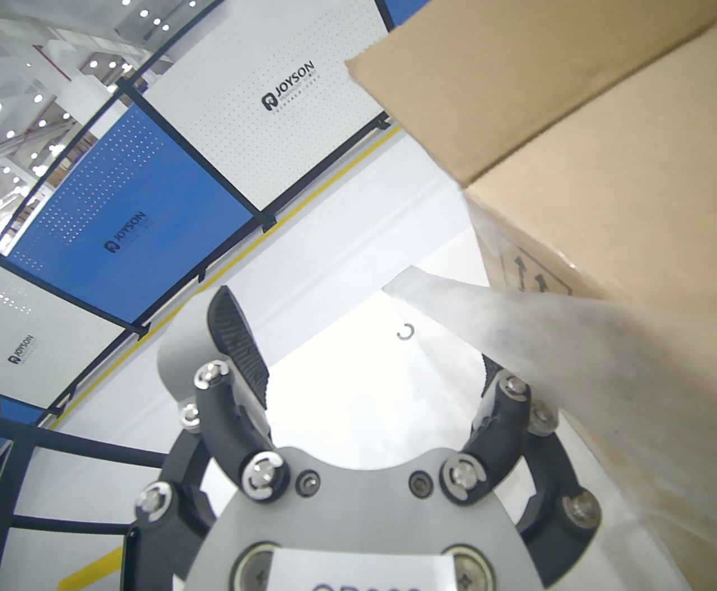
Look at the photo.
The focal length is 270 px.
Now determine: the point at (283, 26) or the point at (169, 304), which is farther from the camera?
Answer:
point at (169, 304)
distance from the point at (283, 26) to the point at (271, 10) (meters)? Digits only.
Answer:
0.09
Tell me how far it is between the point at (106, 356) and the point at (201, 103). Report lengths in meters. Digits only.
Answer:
2.21
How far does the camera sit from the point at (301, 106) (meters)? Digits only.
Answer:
1.73
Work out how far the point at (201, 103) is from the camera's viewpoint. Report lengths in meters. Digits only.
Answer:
1.54
